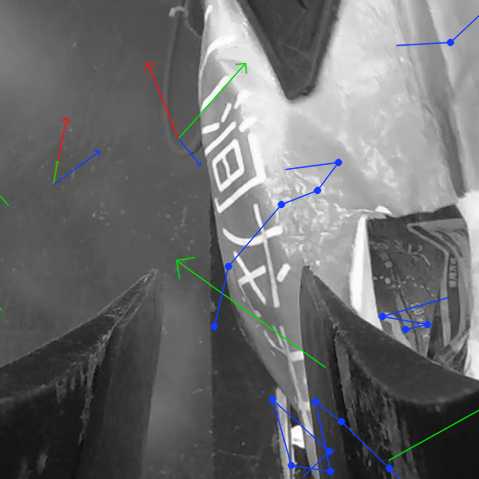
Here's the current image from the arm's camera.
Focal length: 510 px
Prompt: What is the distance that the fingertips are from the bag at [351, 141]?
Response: 3.4 inches

